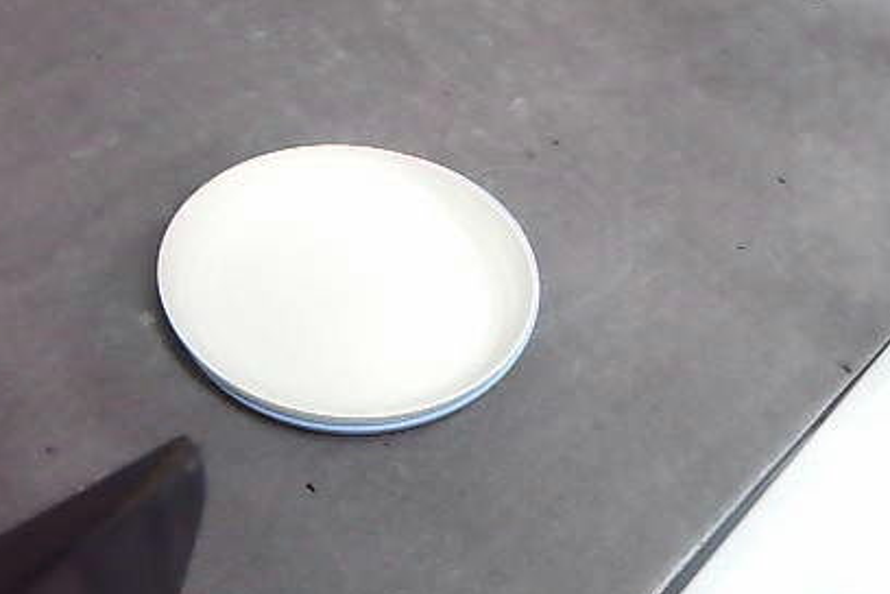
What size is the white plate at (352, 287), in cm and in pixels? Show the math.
True size ≈ 20.6 cm
Edges: (160, 288), (537, 288)
Size in the image = 537 - 160 = 377 px
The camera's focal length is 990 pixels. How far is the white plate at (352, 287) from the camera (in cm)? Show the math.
Depth = focal length * true size / size in the image = 990 * 20.6 / 377 = 54.1 cm
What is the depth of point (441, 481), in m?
0.506
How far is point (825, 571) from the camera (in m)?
0.518
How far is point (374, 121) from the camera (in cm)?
67.7
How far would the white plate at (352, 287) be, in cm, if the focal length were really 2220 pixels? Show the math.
Depth = focal length * true size / size in the image = 2220 * 20.6 / 377 = 121.3 cm
